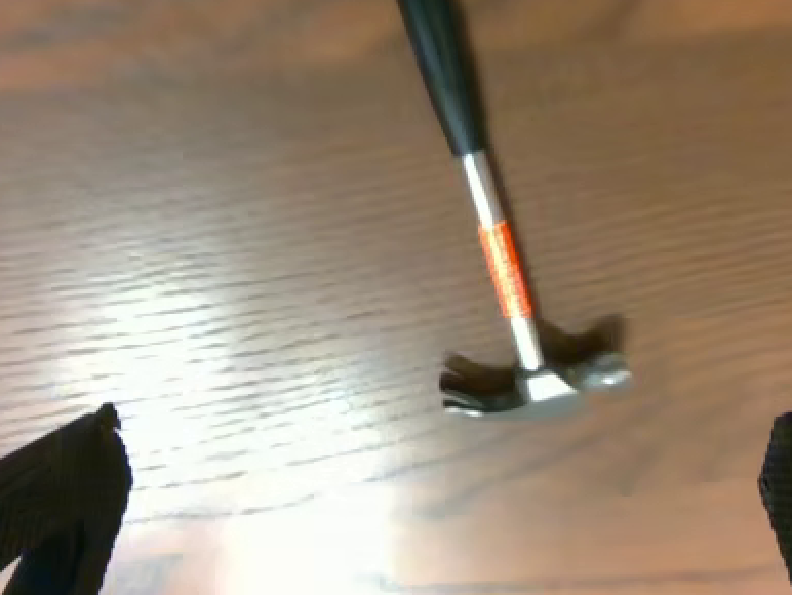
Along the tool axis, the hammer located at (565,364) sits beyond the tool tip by 0.133 m.
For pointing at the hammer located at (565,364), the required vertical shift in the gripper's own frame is down.
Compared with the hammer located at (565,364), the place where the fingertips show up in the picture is lower.
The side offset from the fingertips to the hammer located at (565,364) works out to 0.046 m to the right.
